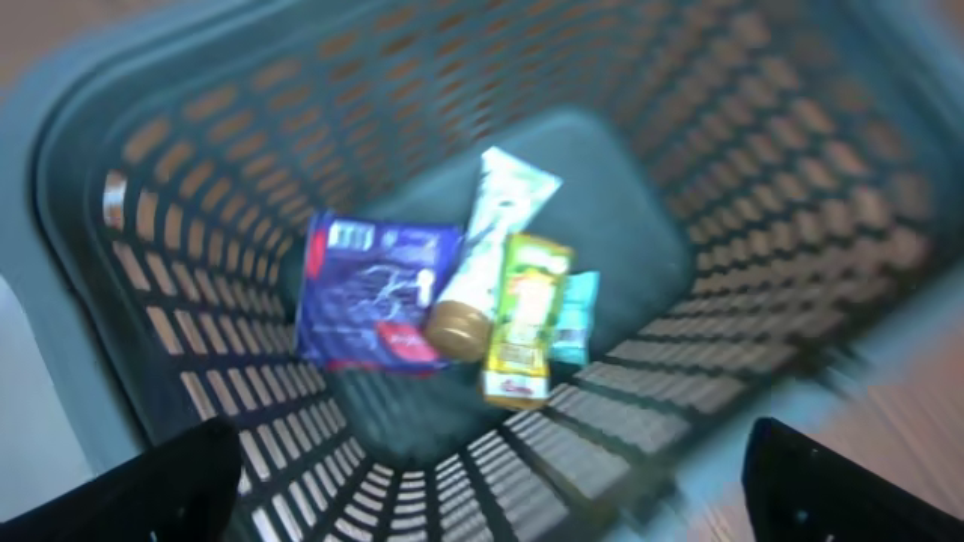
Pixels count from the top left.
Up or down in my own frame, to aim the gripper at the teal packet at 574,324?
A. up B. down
B
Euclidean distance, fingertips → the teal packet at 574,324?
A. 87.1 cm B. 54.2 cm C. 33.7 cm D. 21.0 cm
C
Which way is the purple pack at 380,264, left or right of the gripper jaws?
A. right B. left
B
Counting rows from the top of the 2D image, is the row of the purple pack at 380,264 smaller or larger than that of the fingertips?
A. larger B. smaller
B
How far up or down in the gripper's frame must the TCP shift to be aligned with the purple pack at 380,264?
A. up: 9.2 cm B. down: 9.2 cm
B
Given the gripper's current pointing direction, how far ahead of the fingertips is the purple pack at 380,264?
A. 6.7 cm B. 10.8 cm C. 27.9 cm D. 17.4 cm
C
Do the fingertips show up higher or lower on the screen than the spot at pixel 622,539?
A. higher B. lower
A
